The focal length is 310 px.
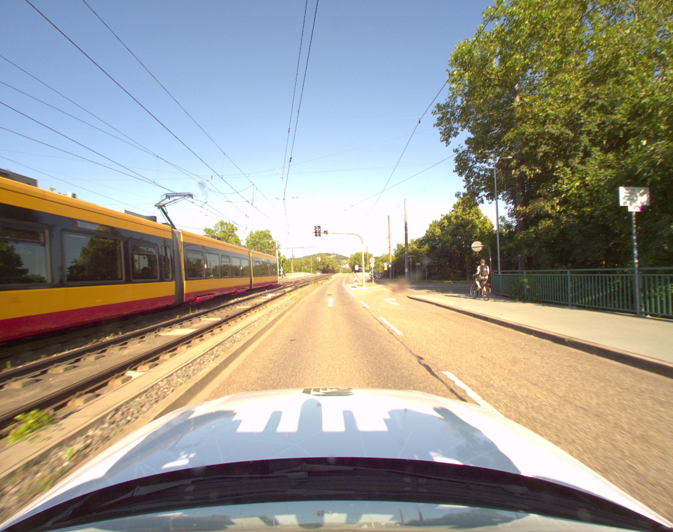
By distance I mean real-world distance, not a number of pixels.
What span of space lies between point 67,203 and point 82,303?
7.61ft

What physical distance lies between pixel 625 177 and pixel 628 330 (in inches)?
213

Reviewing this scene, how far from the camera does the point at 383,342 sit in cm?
670

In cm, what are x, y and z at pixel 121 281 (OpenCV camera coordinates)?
(-614, 44, 845)

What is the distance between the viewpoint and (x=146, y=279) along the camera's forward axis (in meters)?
9.64

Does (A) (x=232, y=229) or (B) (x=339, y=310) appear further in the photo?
(A) (x=232, y=229)

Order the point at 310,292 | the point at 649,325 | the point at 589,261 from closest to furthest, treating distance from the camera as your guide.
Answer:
1. the point at 649,325
2. the point at 589,261
3. the point at 310,292

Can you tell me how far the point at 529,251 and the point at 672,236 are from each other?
5.71 metres

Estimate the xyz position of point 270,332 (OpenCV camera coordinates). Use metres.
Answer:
(-1.77, 1.72, 7.97)

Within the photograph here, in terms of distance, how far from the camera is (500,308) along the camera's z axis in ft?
36.5

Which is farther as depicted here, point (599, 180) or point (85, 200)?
point (599, 180)

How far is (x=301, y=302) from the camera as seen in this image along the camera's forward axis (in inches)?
626

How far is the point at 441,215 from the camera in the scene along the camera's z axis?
49.7 m

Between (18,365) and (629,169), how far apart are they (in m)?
16.0

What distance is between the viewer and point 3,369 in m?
5.33

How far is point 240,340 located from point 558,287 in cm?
1337

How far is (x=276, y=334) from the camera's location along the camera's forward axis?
25.0ft

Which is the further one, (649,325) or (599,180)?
(599,180)

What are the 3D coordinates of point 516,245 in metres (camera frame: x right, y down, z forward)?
(8.62, -0.98, 15.14)

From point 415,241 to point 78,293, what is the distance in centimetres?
5537

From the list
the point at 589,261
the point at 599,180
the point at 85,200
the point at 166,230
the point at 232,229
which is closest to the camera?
the point at 85,200

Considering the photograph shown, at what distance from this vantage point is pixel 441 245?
44130mm

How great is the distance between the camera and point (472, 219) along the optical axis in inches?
1617
